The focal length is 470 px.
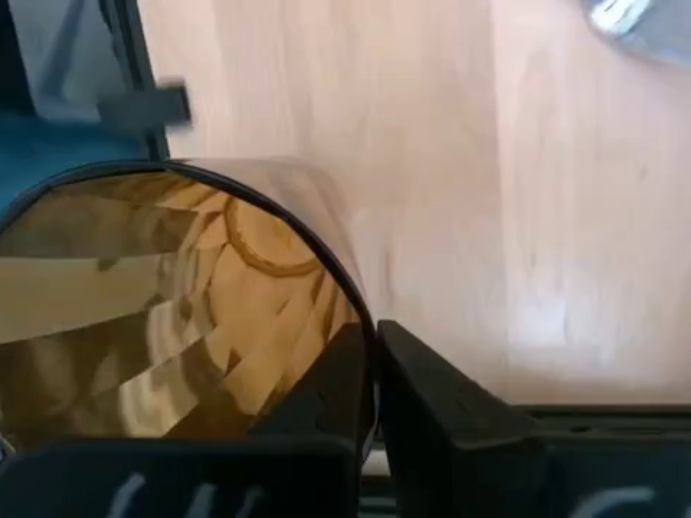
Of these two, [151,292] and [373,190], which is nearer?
[151,292]

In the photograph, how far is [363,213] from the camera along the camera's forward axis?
239 mm

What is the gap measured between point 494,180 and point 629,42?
7.4 centimetres

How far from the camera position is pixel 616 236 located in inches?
8.42

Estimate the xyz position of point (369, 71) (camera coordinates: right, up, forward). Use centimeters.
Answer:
(1.1, 8.9, 22.2)

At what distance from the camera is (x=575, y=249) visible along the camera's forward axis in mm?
219

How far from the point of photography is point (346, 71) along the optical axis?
0.224 metres

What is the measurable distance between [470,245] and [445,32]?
98 millimetres

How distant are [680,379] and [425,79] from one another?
0.594ft

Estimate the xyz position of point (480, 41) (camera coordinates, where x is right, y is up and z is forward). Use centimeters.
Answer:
(5.9, 9.6, 20.8)

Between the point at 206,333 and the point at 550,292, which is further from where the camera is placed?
the point at 550,292

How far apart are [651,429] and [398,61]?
205 millimetres

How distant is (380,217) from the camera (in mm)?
237

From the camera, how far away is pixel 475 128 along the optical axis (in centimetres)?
21.7

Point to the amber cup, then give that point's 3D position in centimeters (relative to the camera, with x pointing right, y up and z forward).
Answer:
(159, 317), at (-5.7, -1.8, 13.8)

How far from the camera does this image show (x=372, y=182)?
9.22 inches

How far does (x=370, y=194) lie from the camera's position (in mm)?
236

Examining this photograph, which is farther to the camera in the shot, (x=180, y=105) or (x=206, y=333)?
(x=180, y=105)
